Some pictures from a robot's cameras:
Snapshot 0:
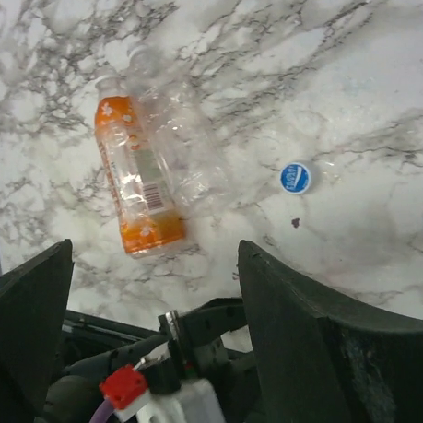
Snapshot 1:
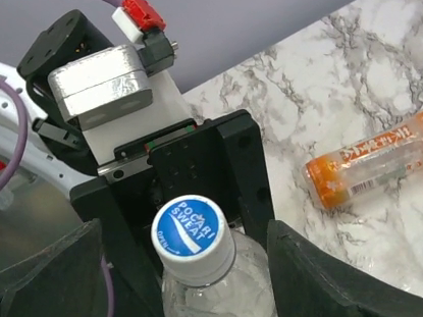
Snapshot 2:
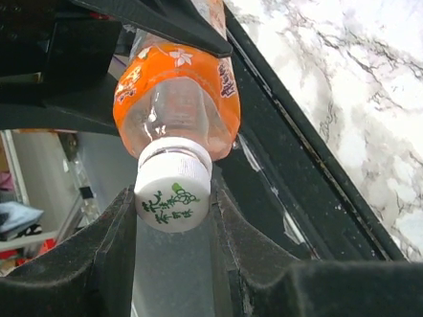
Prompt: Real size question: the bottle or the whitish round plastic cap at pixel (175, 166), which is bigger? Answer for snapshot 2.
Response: the bottle

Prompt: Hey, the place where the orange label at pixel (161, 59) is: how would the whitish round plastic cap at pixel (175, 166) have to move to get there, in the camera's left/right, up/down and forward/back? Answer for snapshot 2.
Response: 8 millimetres to the left, 47 millimetres up and 40 millimetres forward

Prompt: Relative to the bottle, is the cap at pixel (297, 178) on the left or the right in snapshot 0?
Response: right

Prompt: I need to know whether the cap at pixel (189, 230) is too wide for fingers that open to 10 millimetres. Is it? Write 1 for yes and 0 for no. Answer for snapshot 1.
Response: 1

